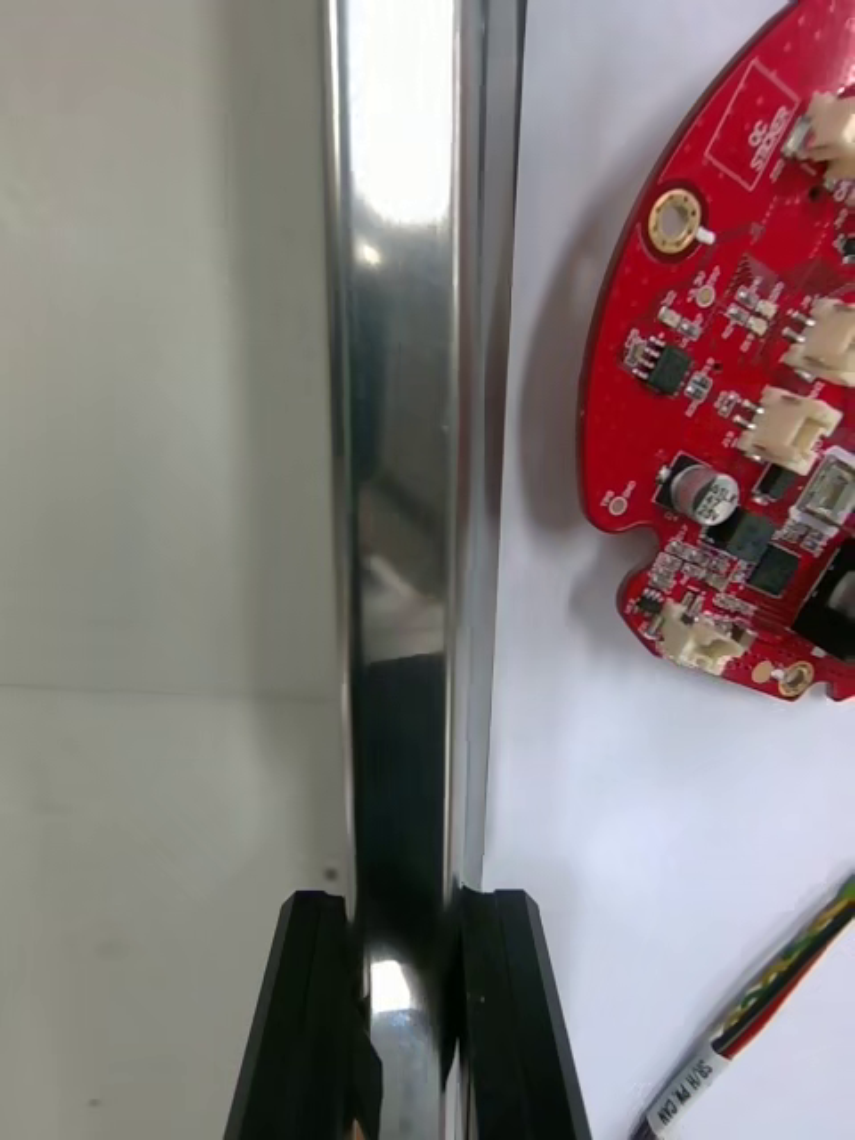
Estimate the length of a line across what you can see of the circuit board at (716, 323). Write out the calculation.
Actual size ≈ 8.8 cm
Opposite edges: (716, 79), (716, 675)
Size in pixels = 675 - 79 = 596 px
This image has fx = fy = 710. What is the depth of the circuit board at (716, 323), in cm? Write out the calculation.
Depth = focal length · actual size / size in pixels = 710 · 8.8 / 596 = 10.5 cm
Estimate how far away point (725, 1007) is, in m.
0.152
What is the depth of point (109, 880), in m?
0.137
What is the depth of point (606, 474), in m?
0.106
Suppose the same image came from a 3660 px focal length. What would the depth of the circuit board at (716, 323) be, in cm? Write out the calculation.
Depth = focal length · actual size / size in pixels = 3660 · 8.8 / 596 = 54.0 cm
